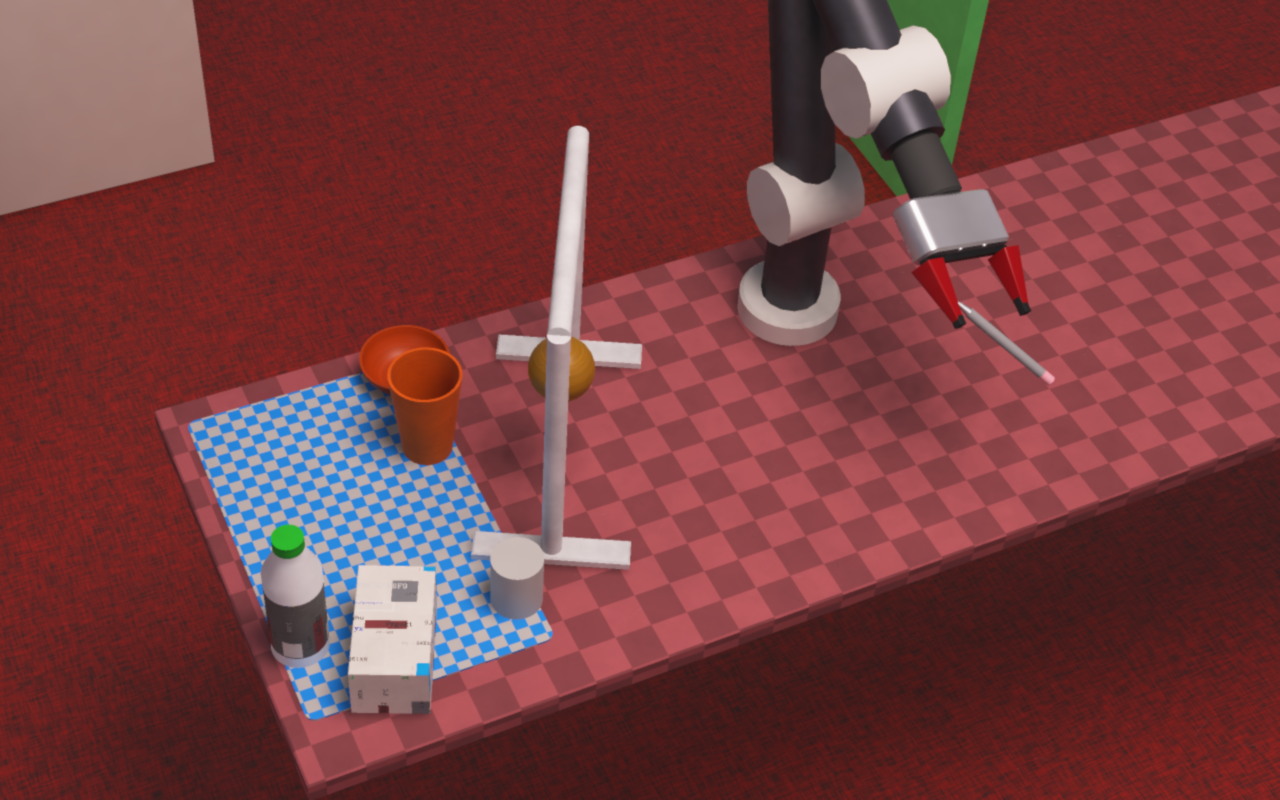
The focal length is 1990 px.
> Please verify whether the lens is less than 0.9 m from the pen at (1007, 344).
No.
> What's the depth to the cylinder at (516, 578)? I need it in metres. No need to be exact. Just the number.
1.9
> How far does the camera sit from the bottle at (294, 600)? I need it in metres. No need to be exact. Just the number.
1.8
> Quick one: depth of the cup at (425, 402)? I need it in metres. No need to be exact. Just the number.
2.0
> Please report the distance between the lens and point (425, 404). I need it in metres. No need to be exact. Just the number.
2.0
